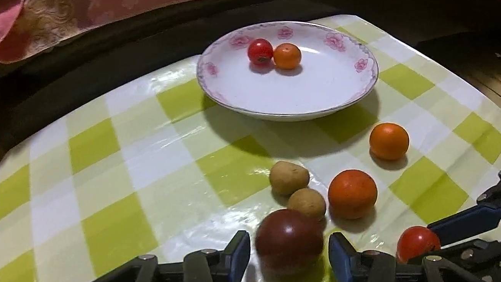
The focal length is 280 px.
The displacement taking the white flower-rimmed plate at 336,74 to the small red tomato at 416,240, expressed in the camera's left/right, up/down and forward/back, is 1 inch to the right, 6 inches down and 6 inches back.
Pushing the white flower-rimmed plate at 336,74 to the orange at 353,192 moves it, in depth from the camera, closer
Centring the orange at 353,192 horizontally in the photo means moving it to the left.
Vertical direction in the photo, the small red tomato at 416,240 to the orange at 353,192: up.
